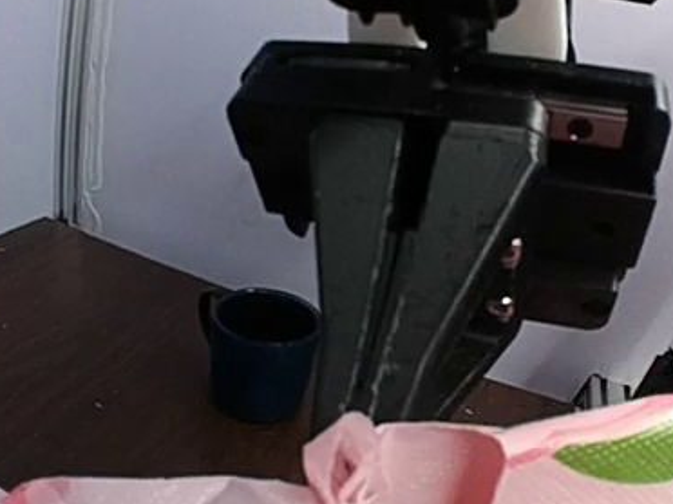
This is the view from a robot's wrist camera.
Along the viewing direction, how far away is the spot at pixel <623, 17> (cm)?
Roughly 52.1 cm.
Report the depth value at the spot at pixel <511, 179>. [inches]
Roughly 4.2 in.
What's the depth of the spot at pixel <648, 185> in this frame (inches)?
Its depth is about 4.9 in.
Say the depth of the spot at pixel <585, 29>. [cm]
Close to 53.9 cm.
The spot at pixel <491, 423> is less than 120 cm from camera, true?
Yes.
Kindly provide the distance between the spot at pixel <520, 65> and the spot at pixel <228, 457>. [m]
Roughly 0.406 m.
